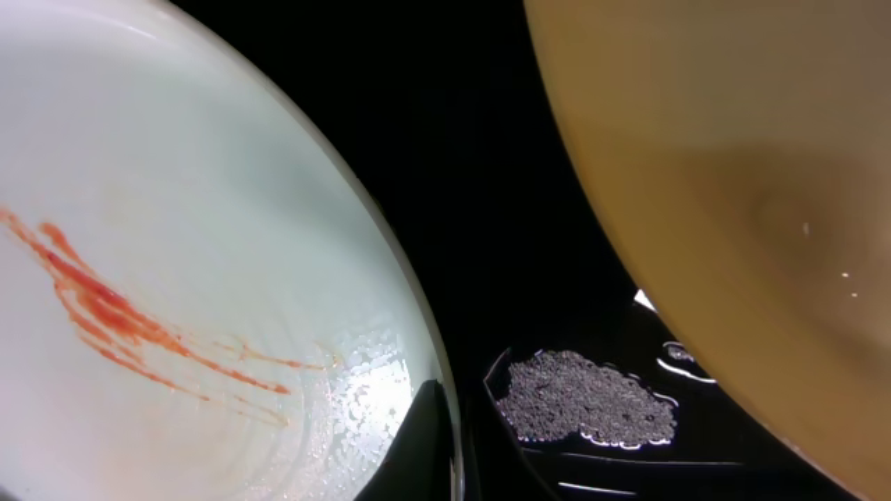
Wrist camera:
What move in the plane at right angles to the fingers makes the tool tip face the plate at [220, 354] head-on? Reply in plain English.
Needs 2.1 inches to the left and 0.2 inches up to point at the plate at [220, 354].
Looking down the gripper's axis, how far ahead of the tips is the plate at [220, 354]? Tell me briefly.
0.6 inches in the pointing direction.
